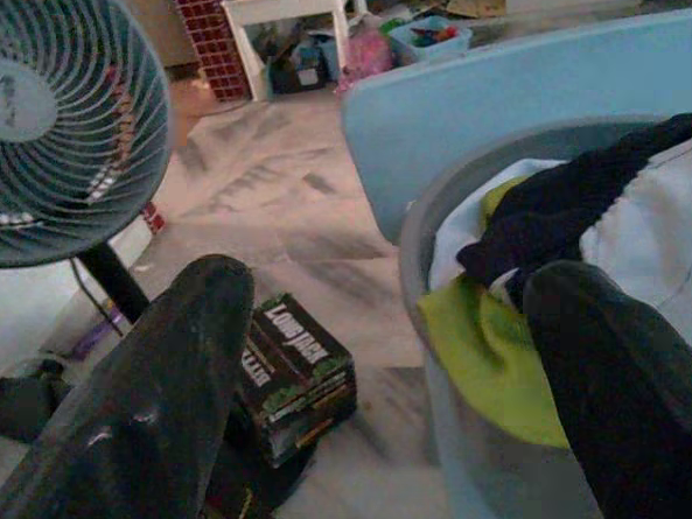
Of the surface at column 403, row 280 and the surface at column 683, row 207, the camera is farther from the surface at column 403, row 280.
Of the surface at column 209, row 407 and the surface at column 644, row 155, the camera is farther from the surface at column 644, row 155.
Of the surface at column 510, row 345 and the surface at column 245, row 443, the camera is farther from the surface at column 245, row 443.
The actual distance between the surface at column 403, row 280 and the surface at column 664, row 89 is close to 13 inches.
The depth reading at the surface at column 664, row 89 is 17 inches.
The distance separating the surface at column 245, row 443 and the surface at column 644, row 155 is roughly 32 inches.
